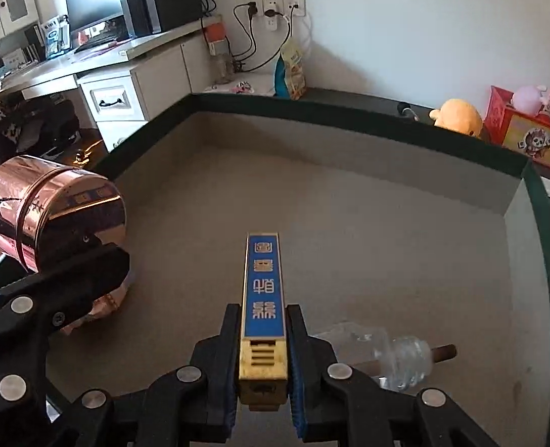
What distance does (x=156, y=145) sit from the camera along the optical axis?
22.6cm

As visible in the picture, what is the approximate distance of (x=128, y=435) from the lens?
58 millimetres

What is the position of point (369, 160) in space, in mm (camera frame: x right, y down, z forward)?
(70, -47, 220)

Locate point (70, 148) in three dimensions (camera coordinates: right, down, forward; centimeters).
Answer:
(-131.7, -50.2, 166.9)

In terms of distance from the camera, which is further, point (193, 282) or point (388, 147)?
point (388, 147)

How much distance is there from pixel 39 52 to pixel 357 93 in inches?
84.67

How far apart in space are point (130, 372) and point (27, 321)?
0.306ft

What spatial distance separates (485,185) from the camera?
18.6 centimetres

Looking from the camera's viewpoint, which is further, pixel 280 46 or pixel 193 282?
pixel 280 46

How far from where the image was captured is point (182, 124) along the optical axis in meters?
0.245

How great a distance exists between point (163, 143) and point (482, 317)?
0.252m

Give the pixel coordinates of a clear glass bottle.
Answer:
(398, 358)

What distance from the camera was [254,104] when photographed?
0.759 ft

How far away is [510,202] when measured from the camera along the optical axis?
18.1cm

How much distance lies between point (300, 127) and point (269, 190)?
54mm

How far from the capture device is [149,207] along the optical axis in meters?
0.222

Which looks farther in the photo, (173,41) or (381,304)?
(173,41)

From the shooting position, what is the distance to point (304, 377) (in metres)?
0.076
